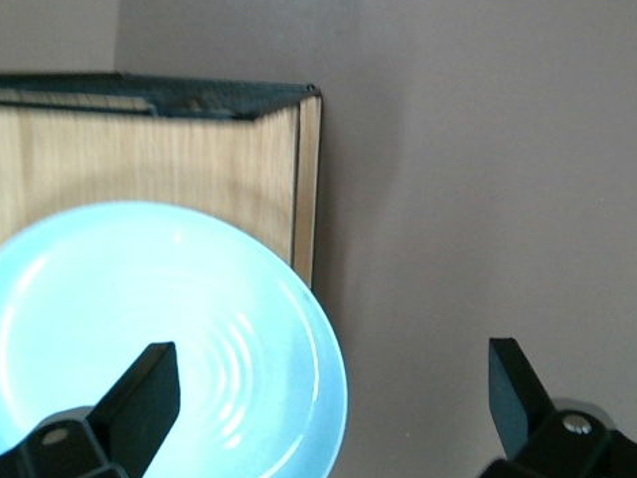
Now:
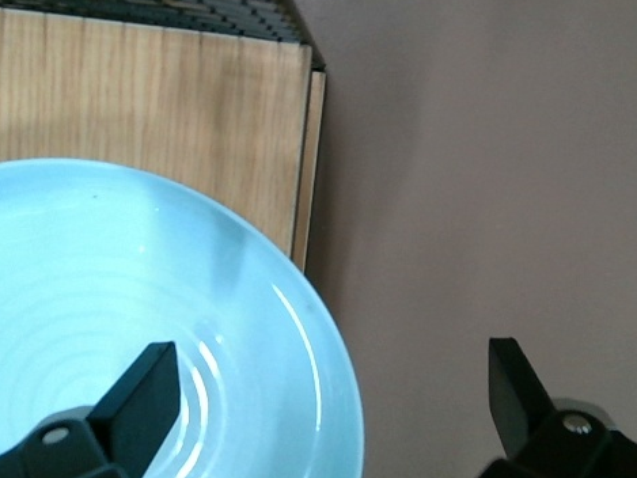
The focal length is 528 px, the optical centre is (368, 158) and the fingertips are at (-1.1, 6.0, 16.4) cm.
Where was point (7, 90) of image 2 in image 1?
[83, 151]
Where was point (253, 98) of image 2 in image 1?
[256, 149]
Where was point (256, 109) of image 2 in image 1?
[259, 157]
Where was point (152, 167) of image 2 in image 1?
[188, 200]
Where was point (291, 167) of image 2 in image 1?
[287, 196]
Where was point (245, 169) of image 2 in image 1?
[254, 198]
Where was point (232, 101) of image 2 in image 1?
[242, 152]
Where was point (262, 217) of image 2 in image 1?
[268, 232]
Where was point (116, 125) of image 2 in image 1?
[160, 171]
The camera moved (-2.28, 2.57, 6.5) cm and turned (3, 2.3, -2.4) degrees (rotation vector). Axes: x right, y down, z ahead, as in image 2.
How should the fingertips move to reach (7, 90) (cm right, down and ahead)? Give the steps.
Same point in image 1: (83, 151)
Lens distortion: small
Without the rotation = (83, 151) rotated by (-3, -2.3, 2.4) degrees = (55, 166)
Disparity in y = 166 - 90 = 76 px
Pixels from centre = 166 - 158 = 8 px
Depth = (focal length * move down - pixels from centre * move ahead) / disparity = (528 * 2.57 - 8 * 6.5) / 76 = (1356.96 - 52) / 76 = 1304.96 / 76 = 17.2 cm
Right of the camera ~ -11.9 cm
Down from the camera ~ -2.3 cm
From the fingertips = (right, down, depth) - fingertips = (-11.9, -2.3, 17.2) - (-1.1, 6.0, 16.4) = (-10.8, -8.3, 0.8) cm
Between the fingers? no
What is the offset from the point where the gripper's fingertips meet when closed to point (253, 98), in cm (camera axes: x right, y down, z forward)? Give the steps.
Same point in image 1: (256, 149)
Lens distortion: small
Without the rotation = (256, 149) rotated by (-3, -2.3, 2.4) degrees = (234, 172)
Disparity in y = 172 - 98 = 74 px
Pixels from centre = 172 - 158 = 14 px
Depth = (focal length * move down - pixels from centre * move ahead) / disparity = (528 * 2.57 - 14 * 6.5) / 74 = (1356.96 - 91) / 74 = 1265.96 / 74 = 17.1 cm
Right of the camera = (x - centre x) * depth / focal length = (253 - 368) * 17.1 / 528 = -3.7 cm
Down from the camera = (y - centre y) * depth / focal length = (98 - 158) * 17.1 / 528 = -1.9 cm
From the fingertips = (right, down, depth) - fingertips = (-3.7, -1.9, 17.1) - (-1.1, 6.0, 16.4) = (-2.6, -7.9, 0.7) cm
Between the fingers? no
